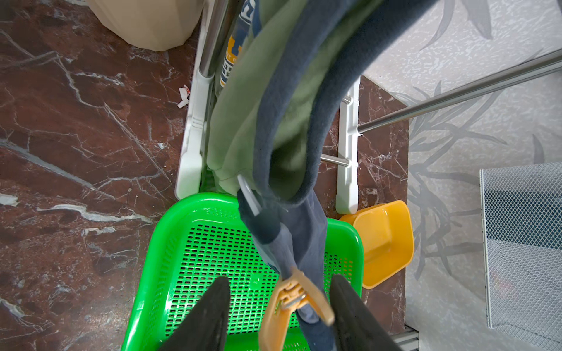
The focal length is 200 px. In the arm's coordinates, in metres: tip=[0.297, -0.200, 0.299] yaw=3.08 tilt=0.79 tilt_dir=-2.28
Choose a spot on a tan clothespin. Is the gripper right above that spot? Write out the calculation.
Tan clothespin: pixel (292, 303)
Going straight down, the gripper lands at: (194, 226)
Error right in the image: about 0.012 m
Error up in the image: about -0.012 m
Image right, in the arm's axes = (cos(yaw), sin(yaw)) = (cos(3.08), sin(3.08)) = (-0.998, 0.062)
Image up, in the arm's axes = (-sin(yaw), cos(yaw)) = (-0.062, -0.998)
Move = error right * image right + error up * image up = 0.012 * (-0.998, 0.062) + (-0.012) * (-0.062, -0.998) = (-0.011, 0.013) m
Goal = tip + move = (0.297, -0.200) + (-0.011, 0.013) = (0.286, -0.187) m
Length of the move = sqrt((-0.011)^2 + 0.013^2) = 0.017 m
Lined up (within 0.02 m)? 0.017 < 0.02, so yes
